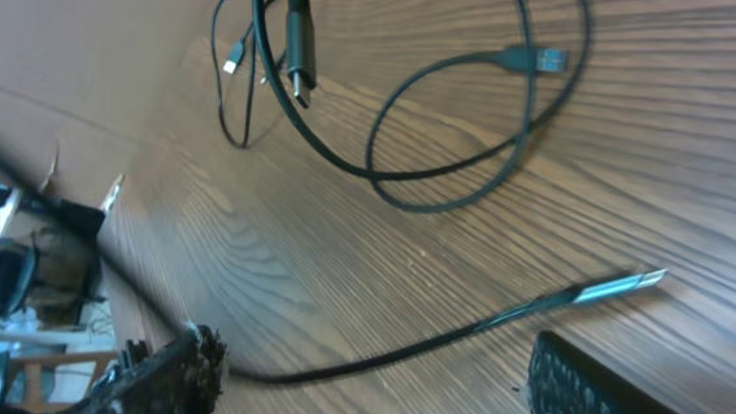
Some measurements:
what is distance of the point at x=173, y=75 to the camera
78.7 centimeters.
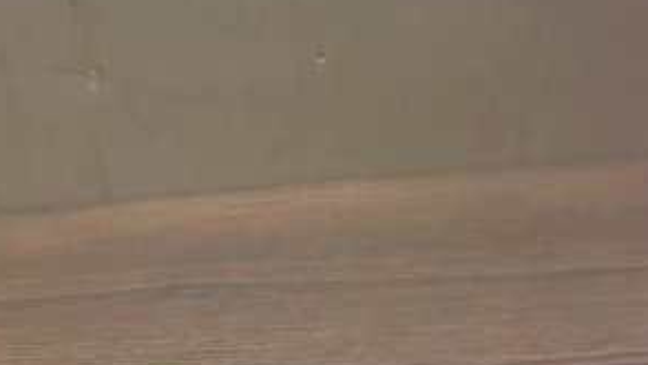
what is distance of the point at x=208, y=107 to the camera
61.1 centimeters.
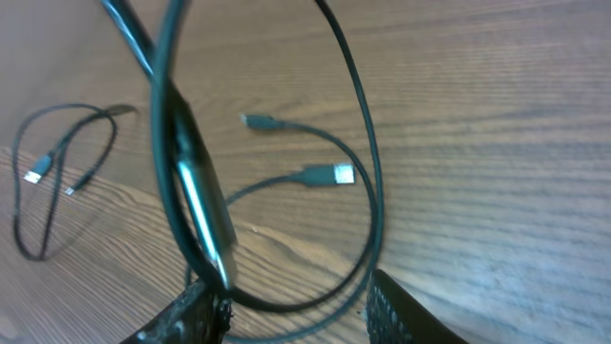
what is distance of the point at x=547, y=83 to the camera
19.6 centimeters.
